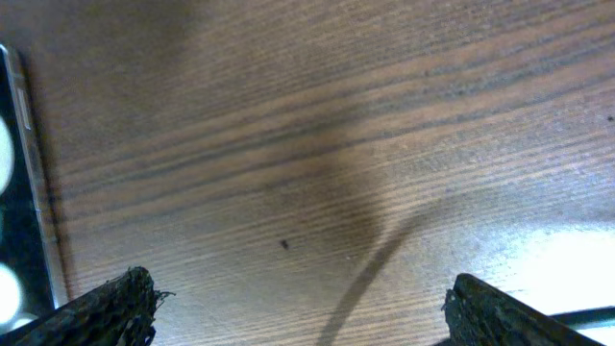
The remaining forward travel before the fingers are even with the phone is 49 mm.
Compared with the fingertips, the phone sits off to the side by 142 mm to the left.
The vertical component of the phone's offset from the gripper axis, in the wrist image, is 51 mm down.
